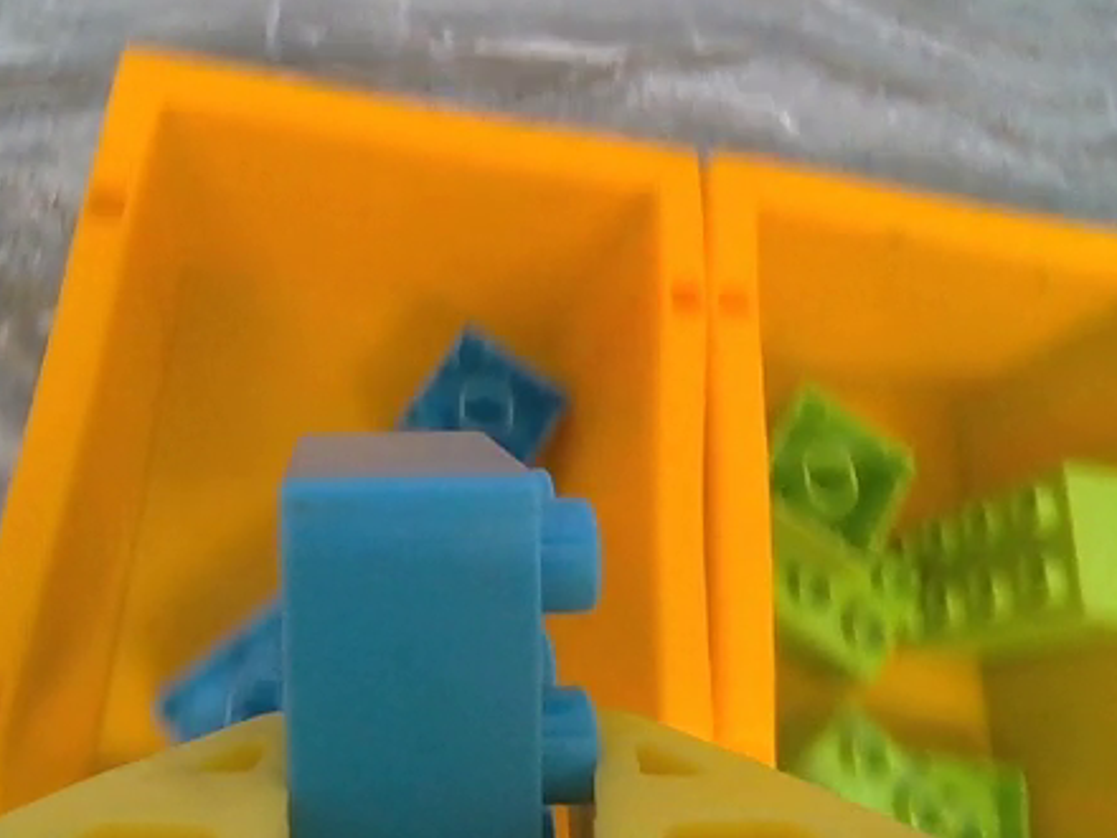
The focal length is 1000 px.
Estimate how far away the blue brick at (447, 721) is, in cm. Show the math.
Actual span ~ 1.9 cm
Opposite edges: (282, 717), (541, 724)
Span in the image = sqrt((541 - 282)**2 + (724 - 717)**2) = 259 px
Distance = focal length * actual span / span in the image = 1000 * 1.9 / 259 = 7.3 cm
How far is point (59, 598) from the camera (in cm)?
16.7
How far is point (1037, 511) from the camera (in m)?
0.211
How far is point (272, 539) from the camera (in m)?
0.239
